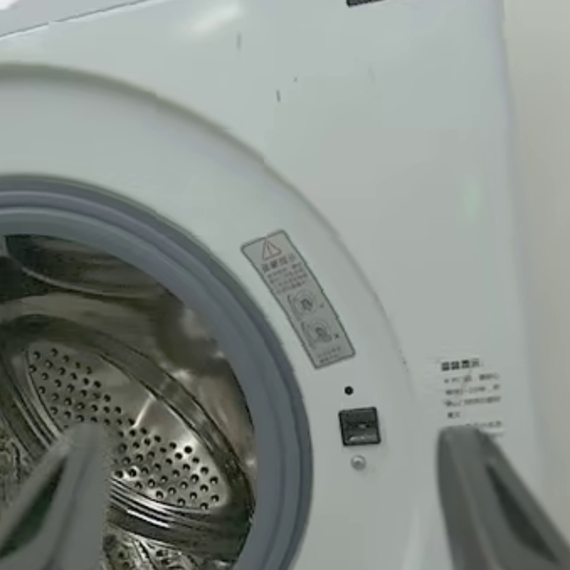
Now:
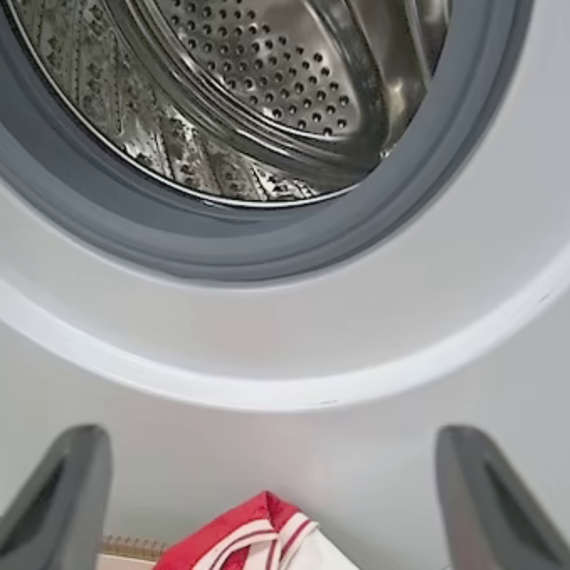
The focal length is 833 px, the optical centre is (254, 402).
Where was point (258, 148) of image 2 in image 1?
[144, 525]
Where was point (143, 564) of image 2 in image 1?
out of view
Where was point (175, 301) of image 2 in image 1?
out of view
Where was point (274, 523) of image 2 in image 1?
out of view
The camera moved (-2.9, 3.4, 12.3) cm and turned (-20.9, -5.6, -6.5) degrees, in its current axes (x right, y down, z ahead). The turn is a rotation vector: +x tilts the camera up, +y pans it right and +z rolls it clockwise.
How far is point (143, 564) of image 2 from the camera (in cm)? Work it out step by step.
In image 1: out of view, so can't triangulate
Depth ≈ 55.3 cm
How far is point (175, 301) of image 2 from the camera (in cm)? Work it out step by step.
In image 1: out of view, so can't triangulate
Depth ≈ 51.3 cm
